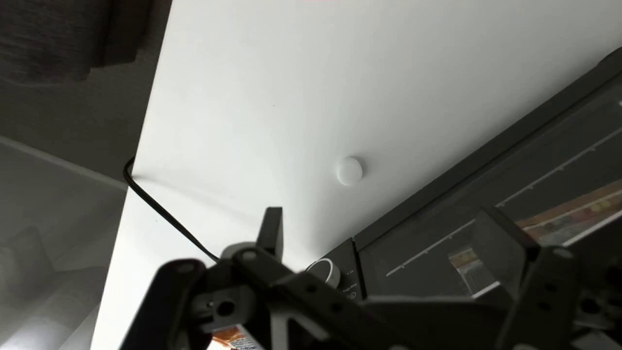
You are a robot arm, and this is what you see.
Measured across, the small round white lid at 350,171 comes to 29mm.
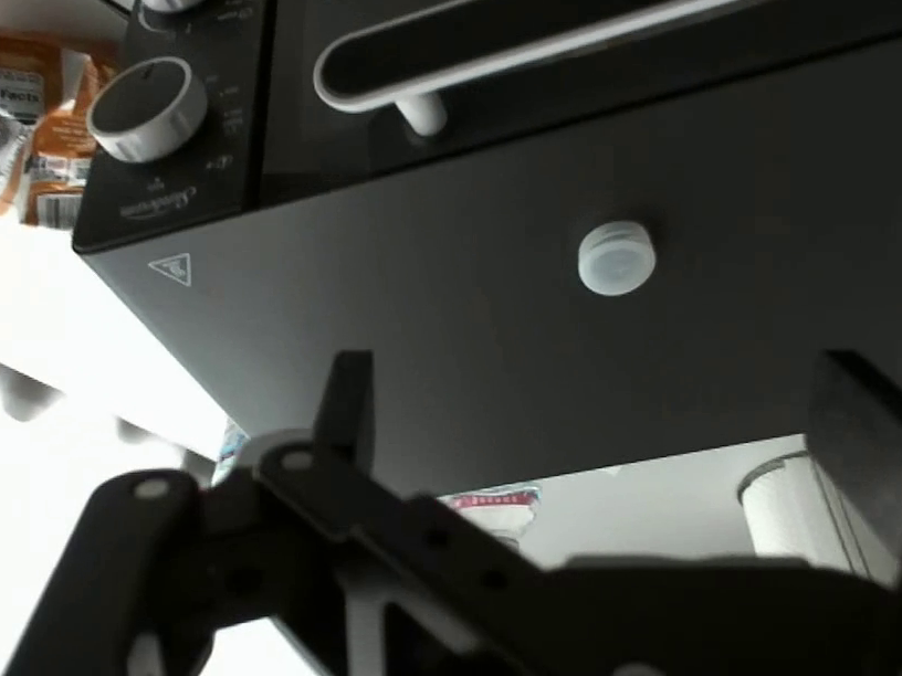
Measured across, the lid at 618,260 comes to 26mm.
